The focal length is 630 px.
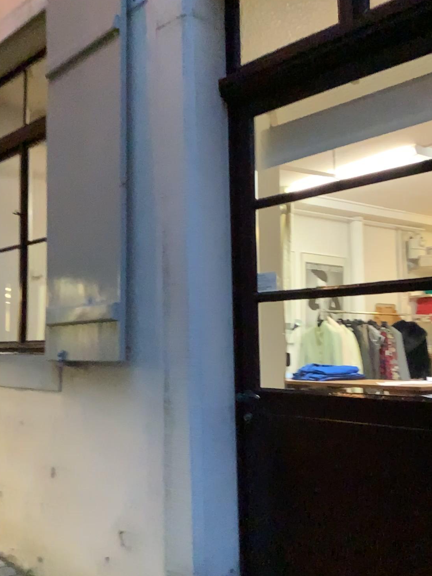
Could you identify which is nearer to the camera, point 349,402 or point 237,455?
point 349,402

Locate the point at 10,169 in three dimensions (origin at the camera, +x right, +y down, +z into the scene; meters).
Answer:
(-1.28, -0.74, 3.87)

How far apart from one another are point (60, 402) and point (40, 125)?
172 centimetres

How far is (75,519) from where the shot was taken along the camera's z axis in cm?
278

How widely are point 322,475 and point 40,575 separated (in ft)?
5.26

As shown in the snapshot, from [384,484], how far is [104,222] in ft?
4.78

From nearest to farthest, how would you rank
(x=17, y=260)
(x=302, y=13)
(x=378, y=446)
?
(x=378, y=446) → (x=302, y=13) → (x=17, y=260)

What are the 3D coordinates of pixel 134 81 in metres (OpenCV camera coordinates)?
(-0.33, -0.84, 2.55)

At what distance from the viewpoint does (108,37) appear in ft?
8.66

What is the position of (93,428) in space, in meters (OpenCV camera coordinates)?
(-0.53, 0.61, 2.71)

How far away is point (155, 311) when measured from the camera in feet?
8.02

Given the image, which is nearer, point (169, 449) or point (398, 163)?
point (398, 163)

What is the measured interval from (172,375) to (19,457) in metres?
1.28

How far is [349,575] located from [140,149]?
1726mm

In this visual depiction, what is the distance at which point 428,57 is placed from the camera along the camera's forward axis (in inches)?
78.6

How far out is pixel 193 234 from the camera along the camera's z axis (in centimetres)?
235

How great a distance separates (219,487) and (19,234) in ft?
6.91

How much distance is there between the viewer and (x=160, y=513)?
2.39m

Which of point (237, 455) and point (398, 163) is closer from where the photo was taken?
point (398, 163)

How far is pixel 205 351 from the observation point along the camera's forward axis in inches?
91.0

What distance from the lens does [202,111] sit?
7.89 feet

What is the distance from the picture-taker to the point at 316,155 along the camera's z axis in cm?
230

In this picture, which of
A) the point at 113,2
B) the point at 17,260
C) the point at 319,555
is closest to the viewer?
the point at 319,555
